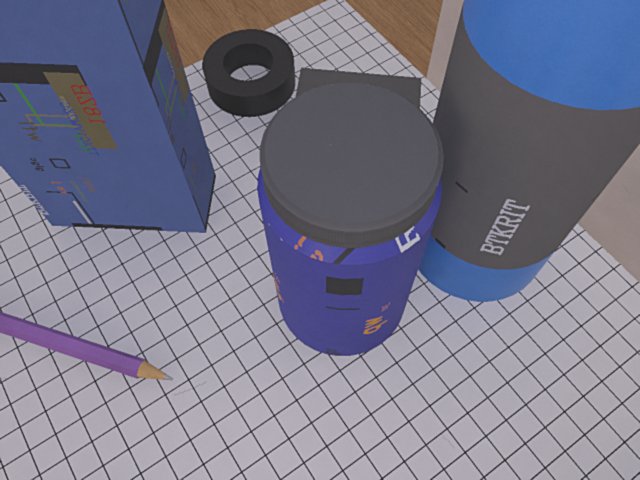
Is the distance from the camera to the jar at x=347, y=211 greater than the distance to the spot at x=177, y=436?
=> nope
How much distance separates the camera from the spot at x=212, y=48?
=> 36.2 cm
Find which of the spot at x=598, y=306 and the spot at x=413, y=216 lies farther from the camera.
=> the spot at x=598, y=306
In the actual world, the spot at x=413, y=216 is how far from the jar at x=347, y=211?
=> 2.2 cm
